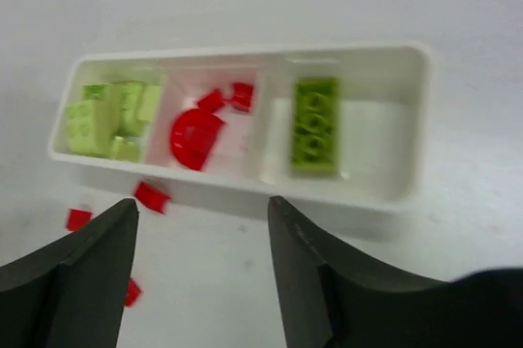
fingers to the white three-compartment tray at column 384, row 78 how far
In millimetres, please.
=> About 164 millimetres
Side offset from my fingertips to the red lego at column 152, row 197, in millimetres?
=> 47 millimetres left
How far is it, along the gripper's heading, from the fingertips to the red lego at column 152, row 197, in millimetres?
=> About 96 millimetres
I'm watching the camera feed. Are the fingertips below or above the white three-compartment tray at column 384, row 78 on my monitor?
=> Below
